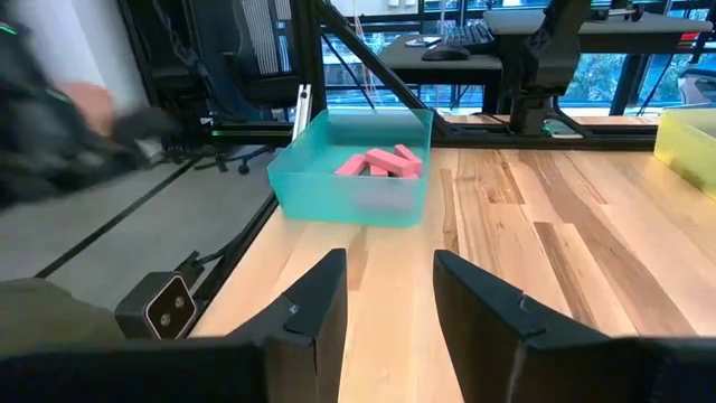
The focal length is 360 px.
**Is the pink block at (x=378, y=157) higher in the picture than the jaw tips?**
yes

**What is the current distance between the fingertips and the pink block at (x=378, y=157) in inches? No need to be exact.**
~17 in

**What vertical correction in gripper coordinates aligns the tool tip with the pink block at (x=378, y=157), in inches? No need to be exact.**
down 3 in

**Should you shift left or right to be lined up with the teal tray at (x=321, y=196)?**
left

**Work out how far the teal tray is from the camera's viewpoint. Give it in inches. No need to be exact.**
~16 in

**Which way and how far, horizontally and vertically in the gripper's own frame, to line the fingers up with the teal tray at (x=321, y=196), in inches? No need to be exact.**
left 2 in, down 3 in

